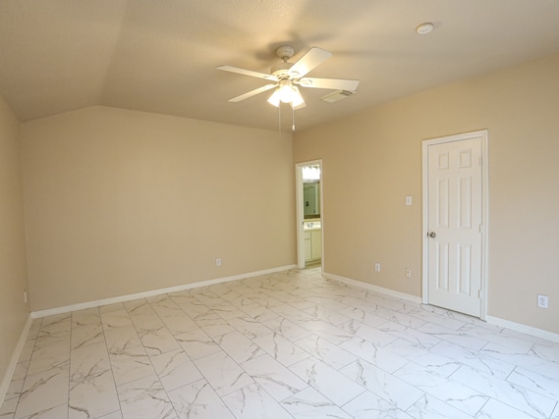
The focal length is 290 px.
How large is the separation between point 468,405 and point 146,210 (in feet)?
13.9

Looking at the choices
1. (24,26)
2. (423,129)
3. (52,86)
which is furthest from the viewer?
(423,129)

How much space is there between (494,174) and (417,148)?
96cm

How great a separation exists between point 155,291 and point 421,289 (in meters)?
3.80

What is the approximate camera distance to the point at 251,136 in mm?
5285

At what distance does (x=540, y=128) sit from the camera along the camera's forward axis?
269 centimetres

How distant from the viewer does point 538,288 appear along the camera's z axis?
2.75 meters

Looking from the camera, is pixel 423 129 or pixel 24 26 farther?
pixel 423 129

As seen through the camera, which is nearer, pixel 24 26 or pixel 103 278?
pixel 24 26

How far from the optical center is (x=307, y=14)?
1.93 m

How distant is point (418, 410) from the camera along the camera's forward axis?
1879 millimetres

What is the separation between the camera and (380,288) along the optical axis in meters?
4.21

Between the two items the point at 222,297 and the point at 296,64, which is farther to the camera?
the point at 222,297

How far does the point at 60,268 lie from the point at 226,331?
2371 mm

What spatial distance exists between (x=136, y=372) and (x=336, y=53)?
320 centimetres

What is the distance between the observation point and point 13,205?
10.2ft

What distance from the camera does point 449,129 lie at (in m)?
3.36

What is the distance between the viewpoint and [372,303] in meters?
3.81

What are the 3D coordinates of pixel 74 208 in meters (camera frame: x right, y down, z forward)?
(-2.66, -0.01, 3.84)

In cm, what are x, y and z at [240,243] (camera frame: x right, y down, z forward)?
(-70, 62, 519)

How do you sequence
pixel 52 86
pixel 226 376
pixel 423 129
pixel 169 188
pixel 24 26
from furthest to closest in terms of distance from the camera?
pixel 169 188
pixel 423 129
pixel 52 86
pixel 226 376
pixel 24 26

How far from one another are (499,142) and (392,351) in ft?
7.92

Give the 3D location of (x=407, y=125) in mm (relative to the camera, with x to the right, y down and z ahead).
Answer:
(1707, -1126, 3771)
